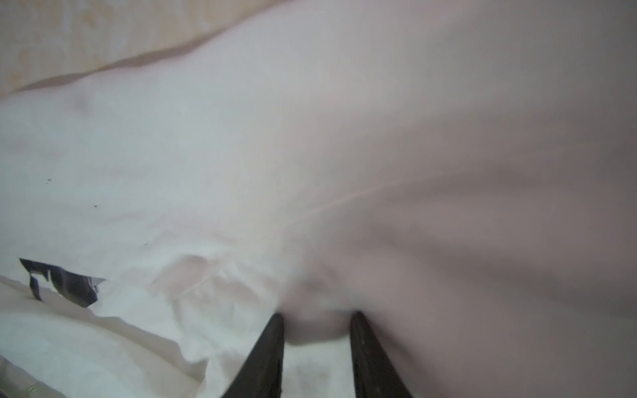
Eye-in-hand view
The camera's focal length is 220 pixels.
Input: In three-dimensional space, how far apart are the spot at 261,77 and the spot at 210,163, in millimetres?
Output: About 38 mm
Input: Report the depth value at the spot at 53,342. [millimetres]
Output: About 194 mm
Input: Depth to the spot at 210,163, please. [millimetres]
Output: About 91 mm
